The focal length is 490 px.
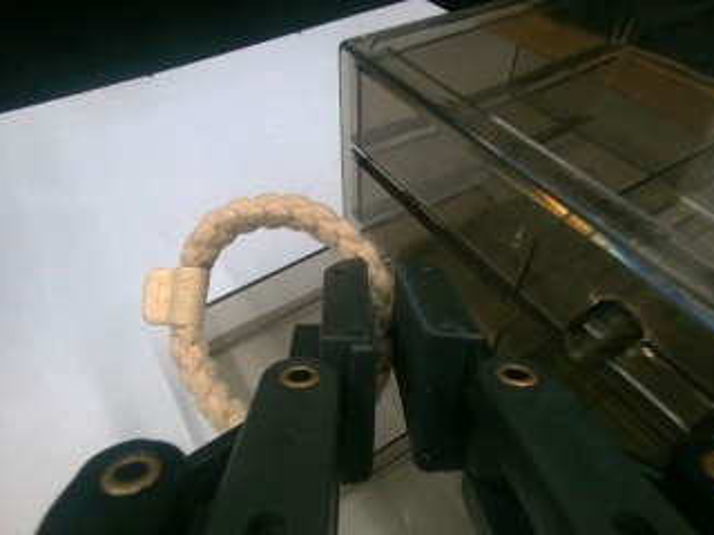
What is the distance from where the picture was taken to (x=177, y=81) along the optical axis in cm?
35.0

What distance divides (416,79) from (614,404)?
91 mm

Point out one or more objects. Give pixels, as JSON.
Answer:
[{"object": "cream braided bracelet", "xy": [239, 239]}]

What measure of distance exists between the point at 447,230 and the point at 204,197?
6.59 inches

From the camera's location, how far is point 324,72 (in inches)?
14.19

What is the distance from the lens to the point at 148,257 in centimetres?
23.0

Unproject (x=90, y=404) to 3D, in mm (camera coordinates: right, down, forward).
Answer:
(-101, 52, 178)

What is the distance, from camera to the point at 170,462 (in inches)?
2.18

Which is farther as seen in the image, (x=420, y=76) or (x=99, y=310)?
(x=99, y=310)

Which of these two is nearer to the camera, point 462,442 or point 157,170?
point 462,442

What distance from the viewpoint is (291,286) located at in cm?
19.2

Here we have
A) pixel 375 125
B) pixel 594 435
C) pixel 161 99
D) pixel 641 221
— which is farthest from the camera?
pixel 161 99

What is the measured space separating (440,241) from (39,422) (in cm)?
15.9

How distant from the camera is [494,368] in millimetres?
70

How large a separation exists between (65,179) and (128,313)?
4.64 inches

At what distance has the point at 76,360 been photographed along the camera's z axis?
19.0 cm

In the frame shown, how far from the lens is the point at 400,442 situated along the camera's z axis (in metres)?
0.167

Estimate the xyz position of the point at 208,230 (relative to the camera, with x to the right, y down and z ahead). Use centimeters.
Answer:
(-2.9, -0.7, 9.4)
